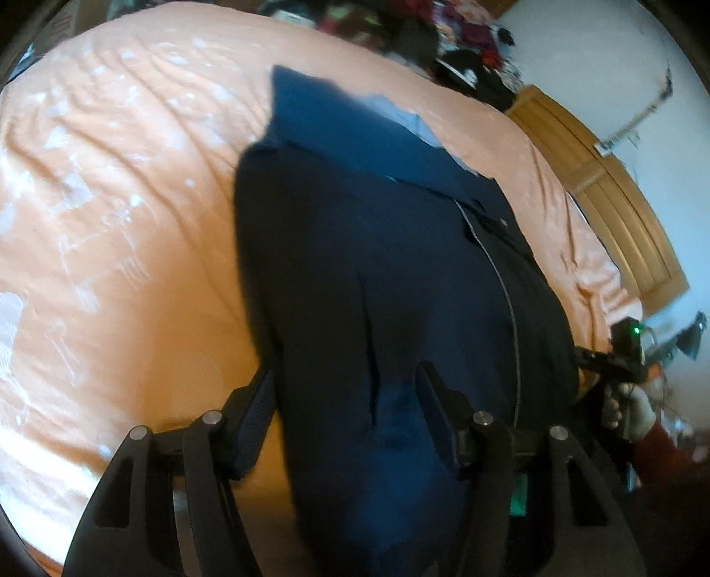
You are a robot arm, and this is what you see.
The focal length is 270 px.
Question: What depth does the camera see the surface at (136,308) at?
Answer: 3 in

Question: What is the Euclidean distance between the surface at (495,120) and the bed at (124,221)?
Answer: 56 in

Question: Which is farther out, the bed at (124,221) or the dark navy garment at (391,275)?
Answer: The dark navy garment

